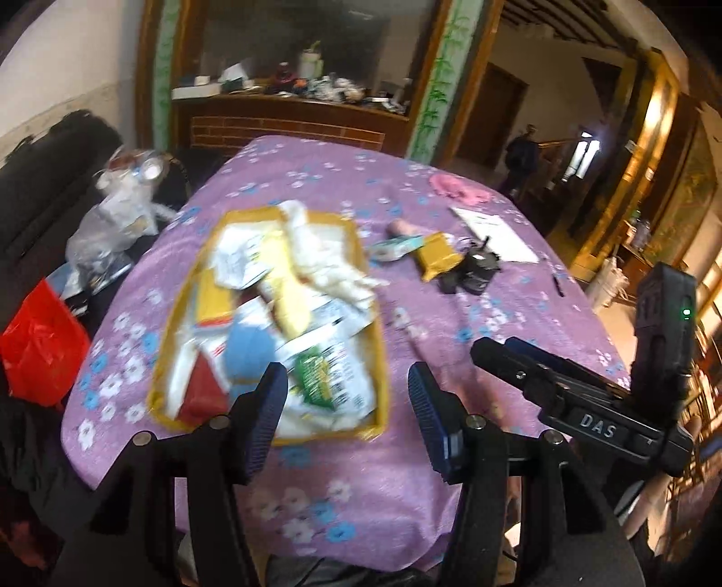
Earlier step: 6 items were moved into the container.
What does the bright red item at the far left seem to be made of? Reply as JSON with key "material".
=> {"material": "plastic"}
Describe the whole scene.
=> A table with a purple floral cloth holds a yellow-rimmed container full of mixed packets and soft items, with a few more things lying beside it. Black gripper parts show in the foreground, one marked DAS. Behind are a cluttered ledge, wooden frames and a person in dark clothes.
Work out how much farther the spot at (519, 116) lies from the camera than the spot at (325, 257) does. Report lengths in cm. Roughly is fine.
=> 299
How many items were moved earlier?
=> 6 items
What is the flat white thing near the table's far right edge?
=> It looks like a sheet of white paper.
